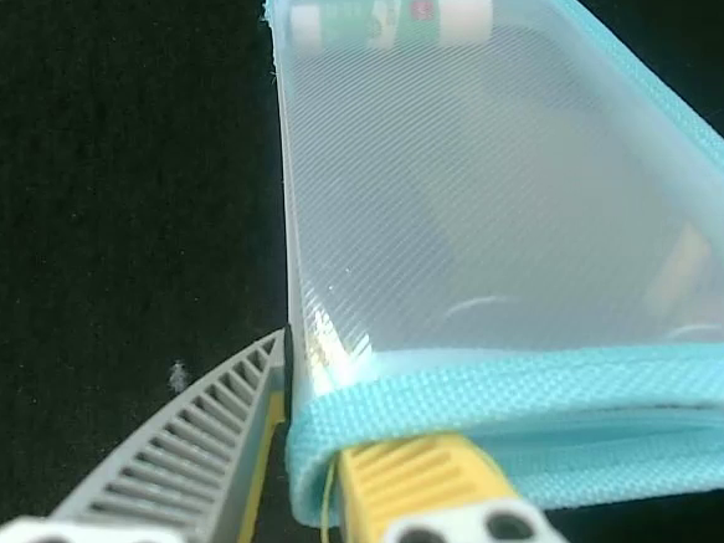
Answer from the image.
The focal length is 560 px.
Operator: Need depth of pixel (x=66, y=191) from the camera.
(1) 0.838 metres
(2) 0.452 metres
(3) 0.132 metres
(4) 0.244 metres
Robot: (4)
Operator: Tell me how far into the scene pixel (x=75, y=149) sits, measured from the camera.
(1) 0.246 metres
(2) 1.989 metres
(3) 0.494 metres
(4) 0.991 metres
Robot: (1)
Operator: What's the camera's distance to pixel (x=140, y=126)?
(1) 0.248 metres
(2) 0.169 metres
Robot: (1)
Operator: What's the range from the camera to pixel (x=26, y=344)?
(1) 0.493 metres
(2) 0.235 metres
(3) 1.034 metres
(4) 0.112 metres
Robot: (2)
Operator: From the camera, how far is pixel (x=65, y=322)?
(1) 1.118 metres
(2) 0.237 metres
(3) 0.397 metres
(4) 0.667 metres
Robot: (2)
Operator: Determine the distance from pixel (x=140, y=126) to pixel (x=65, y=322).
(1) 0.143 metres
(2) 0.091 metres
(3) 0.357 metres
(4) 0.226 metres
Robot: (2)
